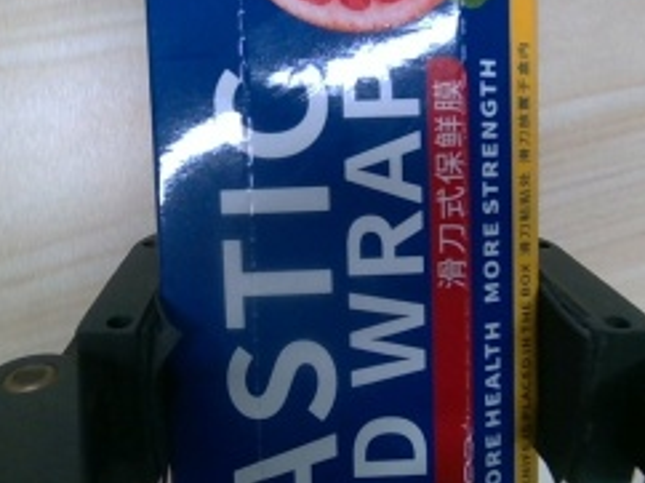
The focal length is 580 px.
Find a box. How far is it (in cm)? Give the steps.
Position in the image: (342, 41)
Opposite edges: (161, 234), (537, 234)
Size in pixels = 537 - 161 = 376 px
True size ≈ 5.1 cm
Depth = focal length × true size / size in pixels = 580 × 5.1 / 376 = 7.9 cm
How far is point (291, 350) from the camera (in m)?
0.079
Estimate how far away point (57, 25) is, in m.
0.118
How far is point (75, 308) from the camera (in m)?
0.123
